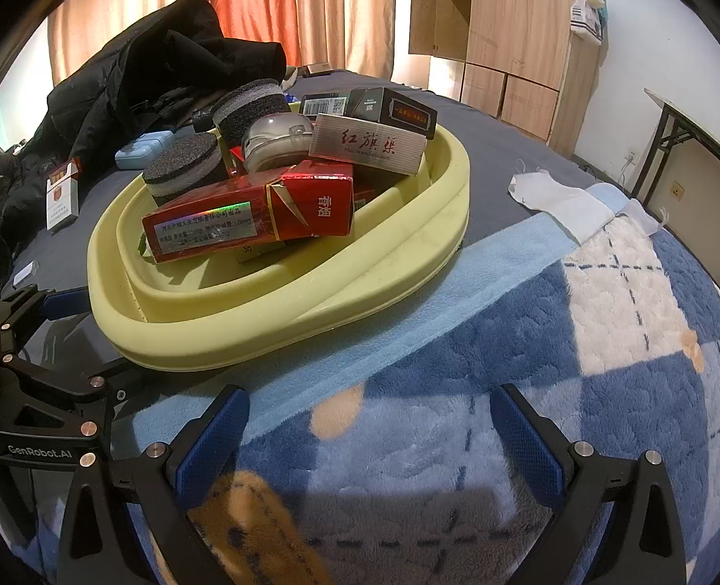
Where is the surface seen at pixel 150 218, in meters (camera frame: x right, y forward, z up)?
(-0.098, 0.111, 0.034)

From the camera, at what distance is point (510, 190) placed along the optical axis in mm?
214

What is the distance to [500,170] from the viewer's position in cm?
23.8

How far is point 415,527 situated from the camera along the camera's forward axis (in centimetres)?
7.4

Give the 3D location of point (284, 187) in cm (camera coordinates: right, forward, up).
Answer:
(-2.9, 10.8, 4.0)

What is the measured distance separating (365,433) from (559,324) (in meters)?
0.109

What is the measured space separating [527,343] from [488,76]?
209.9cm

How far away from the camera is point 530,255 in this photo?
15.8 cm

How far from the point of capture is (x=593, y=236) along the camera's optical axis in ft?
0.564

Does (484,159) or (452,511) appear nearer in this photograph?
(452,511)

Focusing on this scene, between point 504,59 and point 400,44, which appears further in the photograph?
point 400,44

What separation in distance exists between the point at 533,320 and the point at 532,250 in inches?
2.18

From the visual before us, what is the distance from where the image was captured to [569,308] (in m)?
0.132

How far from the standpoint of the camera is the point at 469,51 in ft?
4.692

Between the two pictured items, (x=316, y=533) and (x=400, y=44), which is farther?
(x=400, y=44)

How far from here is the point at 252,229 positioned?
0.116 metres

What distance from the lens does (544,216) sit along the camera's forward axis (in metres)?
0.185

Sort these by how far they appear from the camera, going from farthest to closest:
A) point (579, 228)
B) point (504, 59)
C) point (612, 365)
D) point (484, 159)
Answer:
point (504, 59) → point (484, 159) → point (579, 228) → point (612, 365)

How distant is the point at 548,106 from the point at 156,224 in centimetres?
191.6

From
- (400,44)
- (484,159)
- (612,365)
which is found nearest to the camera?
(612,365)

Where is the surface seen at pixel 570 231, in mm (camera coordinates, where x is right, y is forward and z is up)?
(150, 171, 44)

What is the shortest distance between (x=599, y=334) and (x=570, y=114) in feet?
6.361
